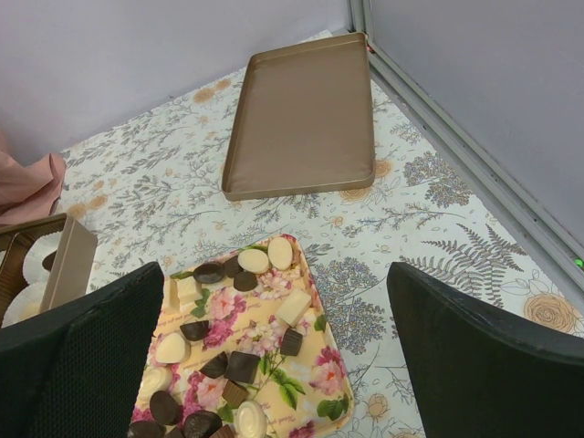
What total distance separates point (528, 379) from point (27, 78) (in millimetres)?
751

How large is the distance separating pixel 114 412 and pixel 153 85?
678 millimetres

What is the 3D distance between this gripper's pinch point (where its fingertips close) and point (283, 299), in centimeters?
28.2

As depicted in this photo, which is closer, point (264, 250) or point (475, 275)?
point (475, 275)

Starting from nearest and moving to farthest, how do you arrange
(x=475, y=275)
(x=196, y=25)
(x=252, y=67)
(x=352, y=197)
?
(x=475, y=275) → (x=352, y=197) → (x=196, y=25) → (x=252, y=67)

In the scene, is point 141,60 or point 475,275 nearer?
point 475,275

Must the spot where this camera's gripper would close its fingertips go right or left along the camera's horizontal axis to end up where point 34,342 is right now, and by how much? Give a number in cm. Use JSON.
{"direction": "left", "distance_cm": 4.2}

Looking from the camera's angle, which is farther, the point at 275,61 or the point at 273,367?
the point at 275,61

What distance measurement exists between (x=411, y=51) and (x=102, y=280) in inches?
21.84

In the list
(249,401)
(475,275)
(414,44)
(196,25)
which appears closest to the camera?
(249,401)

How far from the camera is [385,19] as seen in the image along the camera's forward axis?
642 millimetres

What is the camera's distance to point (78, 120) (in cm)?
68.3

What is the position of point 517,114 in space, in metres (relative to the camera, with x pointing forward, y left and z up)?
(0.442, -0.249, 0.115)

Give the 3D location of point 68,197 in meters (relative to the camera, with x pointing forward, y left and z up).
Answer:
(0.623, 0.362, 0.035)

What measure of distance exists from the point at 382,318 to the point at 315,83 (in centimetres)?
39.5

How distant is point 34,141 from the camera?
681mm

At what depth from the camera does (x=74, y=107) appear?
2.174 ft

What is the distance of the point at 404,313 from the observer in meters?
0.133

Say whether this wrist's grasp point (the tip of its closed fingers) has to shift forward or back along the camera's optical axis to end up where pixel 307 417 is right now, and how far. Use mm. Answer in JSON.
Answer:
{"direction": "forward", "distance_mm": 203}

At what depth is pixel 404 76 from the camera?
63.3 cm

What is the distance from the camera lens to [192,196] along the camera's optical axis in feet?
1.818

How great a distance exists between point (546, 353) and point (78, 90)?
29.27 inches

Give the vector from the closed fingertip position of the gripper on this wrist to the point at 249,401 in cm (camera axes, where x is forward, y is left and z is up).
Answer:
(21.6, 3.4, -15.1)

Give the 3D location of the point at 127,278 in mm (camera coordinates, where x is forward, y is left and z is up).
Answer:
(119, 51, -18)

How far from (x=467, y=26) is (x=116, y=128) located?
57.7 cm

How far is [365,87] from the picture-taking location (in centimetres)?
59.1

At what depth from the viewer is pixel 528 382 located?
0.222 feet
